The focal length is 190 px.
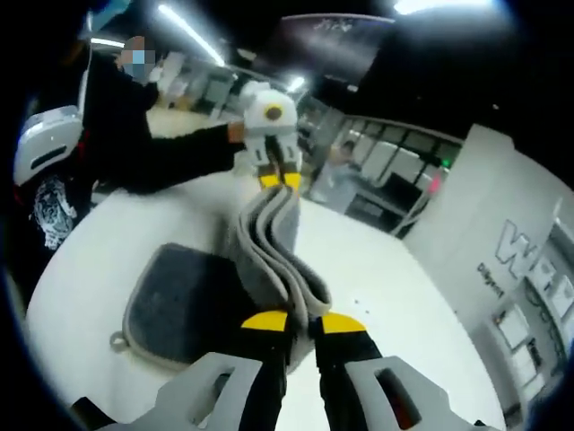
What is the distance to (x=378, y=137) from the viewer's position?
4382mm

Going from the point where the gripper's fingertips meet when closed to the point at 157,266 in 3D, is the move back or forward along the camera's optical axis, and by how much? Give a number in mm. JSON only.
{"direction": "forward", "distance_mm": 89}

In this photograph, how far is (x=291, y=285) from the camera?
0.362ft

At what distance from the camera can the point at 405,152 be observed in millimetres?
3556

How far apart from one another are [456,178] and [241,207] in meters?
2.751

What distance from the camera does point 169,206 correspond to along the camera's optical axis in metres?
0.352

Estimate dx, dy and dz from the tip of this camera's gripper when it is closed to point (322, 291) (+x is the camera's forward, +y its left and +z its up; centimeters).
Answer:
(-1.4, -0.3, 1.4)

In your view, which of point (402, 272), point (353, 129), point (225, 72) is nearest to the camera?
point (402, 272)

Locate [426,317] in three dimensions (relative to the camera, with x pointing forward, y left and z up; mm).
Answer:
(457, -405, -296)

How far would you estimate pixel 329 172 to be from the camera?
102.77 inches

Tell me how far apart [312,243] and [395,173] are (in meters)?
3.684

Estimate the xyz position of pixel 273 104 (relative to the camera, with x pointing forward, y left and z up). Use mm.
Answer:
(226, 37, 168)

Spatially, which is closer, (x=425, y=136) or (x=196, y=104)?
(x=425, y=136)

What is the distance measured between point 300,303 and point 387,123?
17.806ft

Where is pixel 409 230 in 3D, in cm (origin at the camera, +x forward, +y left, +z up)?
(247.6, -161.1, -7.8)

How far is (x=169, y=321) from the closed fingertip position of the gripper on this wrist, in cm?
18.7

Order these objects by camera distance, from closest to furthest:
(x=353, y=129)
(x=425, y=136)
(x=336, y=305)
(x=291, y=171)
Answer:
1. (x=291, y=171)
2. (x=336, y=305)
3. (x=425, y=136)
4. (x=353, y=129)

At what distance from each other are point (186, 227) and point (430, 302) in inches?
32.09

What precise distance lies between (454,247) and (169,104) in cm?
693.1

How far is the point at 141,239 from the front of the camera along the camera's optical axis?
24.7 cm

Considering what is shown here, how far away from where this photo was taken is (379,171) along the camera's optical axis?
13.736 feet

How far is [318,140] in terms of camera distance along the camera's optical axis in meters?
5.502

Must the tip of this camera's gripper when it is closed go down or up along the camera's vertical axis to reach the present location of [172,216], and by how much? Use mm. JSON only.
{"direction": "up", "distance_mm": 73}

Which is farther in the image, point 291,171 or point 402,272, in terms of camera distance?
point 402,272

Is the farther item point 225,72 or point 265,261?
point 225,72

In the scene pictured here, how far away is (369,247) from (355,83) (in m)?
0.581

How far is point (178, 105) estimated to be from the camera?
3.698 metres
